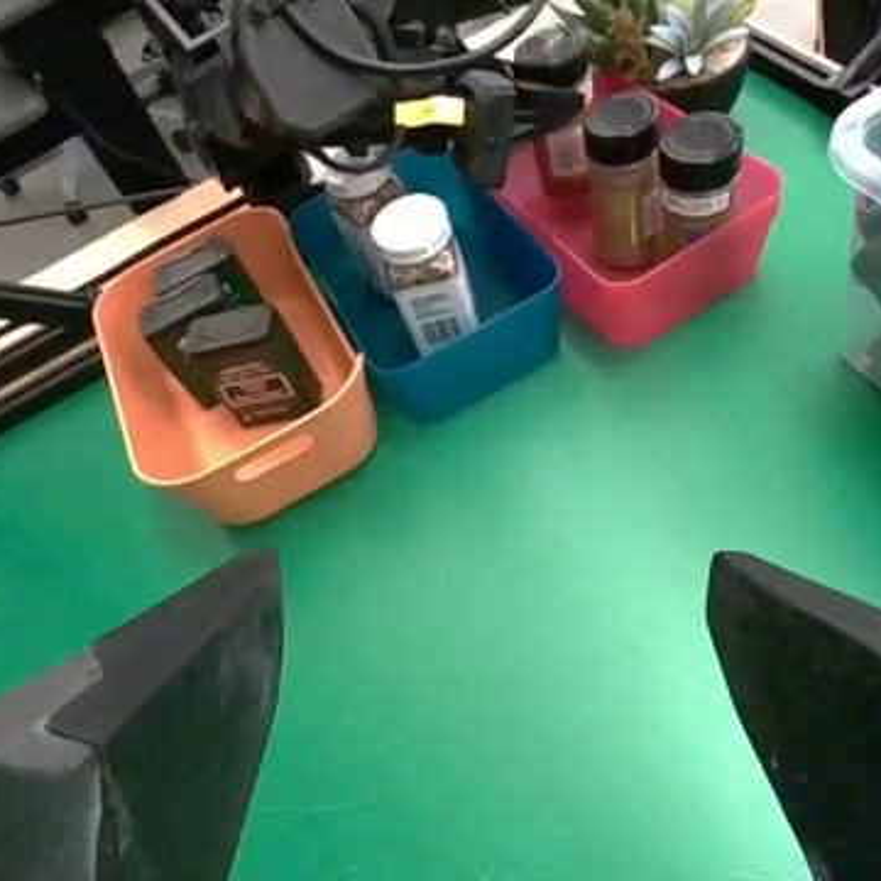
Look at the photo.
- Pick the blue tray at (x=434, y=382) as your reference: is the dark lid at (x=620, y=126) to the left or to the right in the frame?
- right
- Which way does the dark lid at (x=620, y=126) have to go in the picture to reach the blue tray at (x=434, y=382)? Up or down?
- down
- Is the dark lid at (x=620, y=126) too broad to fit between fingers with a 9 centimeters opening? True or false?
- false
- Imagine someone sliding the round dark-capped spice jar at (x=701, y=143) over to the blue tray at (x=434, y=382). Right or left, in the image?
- left
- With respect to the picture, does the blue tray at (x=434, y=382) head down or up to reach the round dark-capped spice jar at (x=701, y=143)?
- up
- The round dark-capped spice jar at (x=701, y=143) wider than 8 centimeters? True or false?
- false
